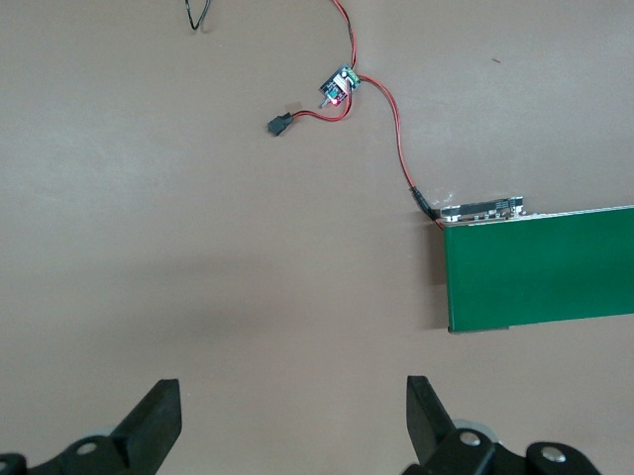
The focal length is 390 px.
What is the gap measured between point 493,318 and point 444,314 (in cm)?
8.8

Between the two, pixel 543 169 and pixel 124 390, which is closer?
pixel 543 169

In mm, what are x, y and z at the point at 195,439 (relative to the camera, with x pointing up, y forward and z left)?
(-338, 650, 212)

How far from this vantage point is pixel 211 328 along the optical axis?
0.616 m

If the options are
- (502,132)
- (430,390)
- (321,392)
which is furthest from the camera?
(321,392)

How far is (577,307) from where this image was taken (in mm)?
521

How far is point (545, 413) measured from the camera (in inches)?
24.72

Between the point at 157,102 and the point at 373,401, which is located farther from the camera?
the point at 373,401

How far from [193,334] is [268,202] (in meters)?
0.248

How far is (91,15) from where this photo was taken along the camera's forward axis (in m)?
0.541

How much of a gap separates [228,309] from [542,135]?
542 mm

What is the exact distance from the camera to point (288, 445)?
648 mm

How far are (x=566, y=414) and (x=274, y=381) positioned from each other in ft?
1.585

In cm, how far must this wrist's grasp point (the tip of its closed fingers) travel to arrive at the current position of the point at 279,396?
51.0

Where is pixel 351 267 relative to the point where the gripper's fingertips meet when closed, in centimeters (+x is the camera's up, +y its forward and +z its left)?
(2.2, 43.1, -5.8)

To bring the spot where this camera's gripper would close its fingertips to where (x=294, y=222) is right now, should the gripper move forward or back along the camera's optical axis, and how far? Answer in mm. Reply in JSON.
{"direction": "forward", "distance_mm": 421}

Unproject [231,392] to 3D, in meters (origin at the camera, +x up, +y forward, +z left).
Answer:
(-0.250, 0.634, 0.147)

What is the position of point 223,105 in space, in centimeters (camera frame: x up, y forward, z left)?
(19.9, 55.8, 14.1)

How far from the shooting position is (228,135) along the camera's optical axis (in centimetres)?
56.6

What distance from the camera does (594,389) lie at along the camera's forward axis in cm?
61.9

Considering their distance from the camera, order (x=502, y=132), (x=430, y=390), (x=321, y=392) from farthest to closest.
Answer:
(x=321, y=392) → (x=502, y=132) → (x=430, y=390)

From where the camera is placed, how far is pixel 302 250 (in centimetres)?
59.2

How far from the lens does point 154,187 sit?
1.905 feet

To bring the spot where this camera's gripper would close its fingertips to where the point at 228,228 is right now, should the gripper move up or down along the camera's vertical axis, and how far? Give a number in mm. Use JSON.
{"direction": "up", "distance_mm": 83}

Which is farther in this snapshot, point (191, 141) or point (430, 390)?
point (191, 141)

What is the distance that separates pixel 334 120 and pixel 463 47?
0.681 ft

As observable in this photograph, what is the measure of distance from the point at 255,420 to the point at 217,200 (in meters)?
0.370
